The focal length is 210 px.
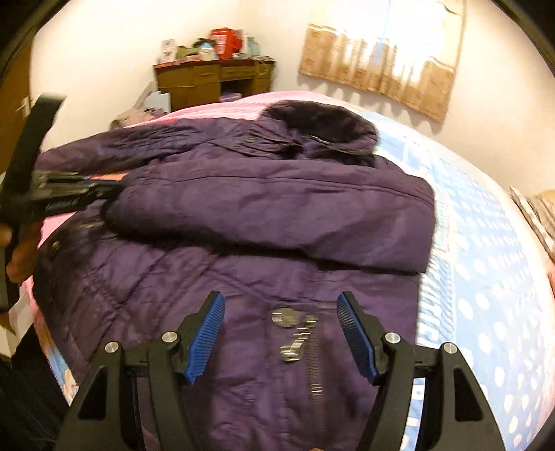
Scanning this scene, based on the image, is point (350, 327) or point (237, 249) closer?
point (350, 327)

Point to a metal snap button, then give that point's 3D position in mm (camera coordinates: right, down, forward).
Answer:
(284, 317), at (4, 55, 143)

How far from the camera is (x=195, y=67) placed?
1131mm

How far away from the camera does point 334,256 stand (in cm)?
18.2

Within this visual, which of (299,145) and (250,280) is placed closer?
(250,280)

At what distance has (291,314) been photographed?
0.145 m

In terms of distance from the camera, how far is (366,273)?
17.6 centimetres

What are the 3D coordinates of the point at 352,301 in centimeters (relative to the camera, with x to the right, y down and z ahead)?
(3.6, 3.0, 9.8)

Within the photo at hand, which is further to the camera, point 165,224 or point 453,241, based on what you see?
point 453,241

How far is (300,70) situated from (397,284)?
2348mm

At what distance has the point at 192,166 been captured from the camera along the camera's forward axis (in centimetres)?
19.2

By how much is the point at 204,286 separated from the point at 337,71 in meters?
2.242

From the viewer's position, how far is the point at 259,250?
0.605ft

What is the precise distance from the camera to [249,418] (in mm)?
91

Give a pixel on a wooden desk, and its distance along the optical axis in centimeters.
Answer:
(215,78), 135.6 centimeters

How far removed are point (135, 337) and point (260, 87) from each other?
242.0cm

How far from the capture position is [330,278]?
171mm

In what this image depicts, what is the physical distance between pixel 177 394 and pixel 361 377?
0.122 m

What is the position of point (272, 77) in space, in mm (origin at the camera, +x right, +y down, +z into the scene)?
(-78, -1857, 1924)

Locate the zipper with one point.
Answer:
(314,371)
